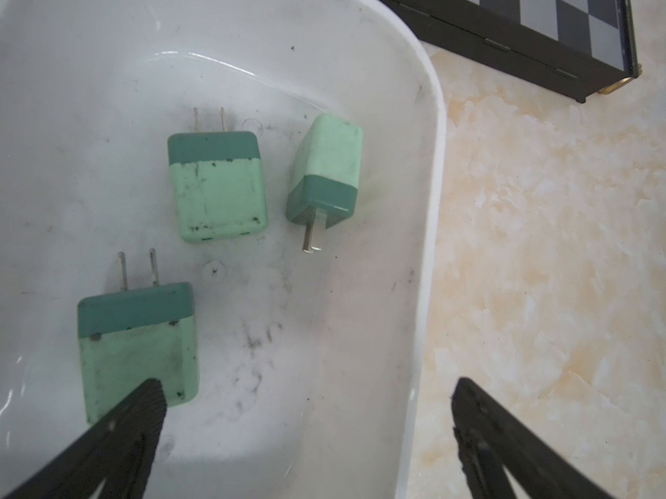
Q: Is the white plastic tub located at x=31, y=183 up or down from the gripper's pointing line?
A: Up
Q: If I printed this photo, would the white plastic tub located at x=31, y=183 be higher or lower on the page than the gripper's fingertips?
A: Higher
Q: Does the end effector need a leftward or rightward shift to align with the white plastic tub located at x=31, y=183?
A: Left
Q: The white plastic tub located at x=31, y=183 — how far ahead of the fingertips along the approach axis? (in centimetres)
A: 4.8cm
